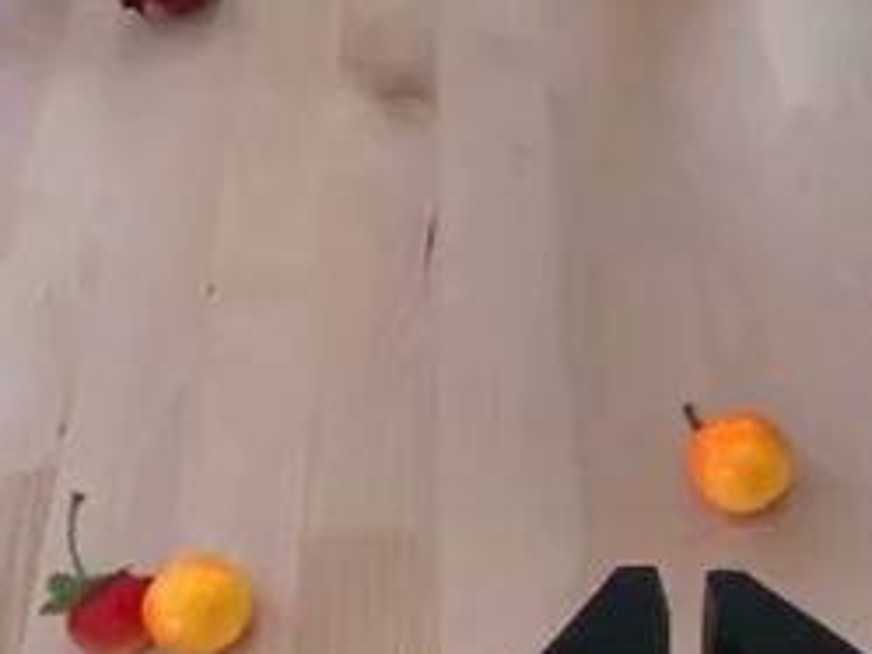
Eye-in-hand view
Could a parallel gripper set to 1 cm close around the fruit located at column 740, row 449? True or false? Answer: False.
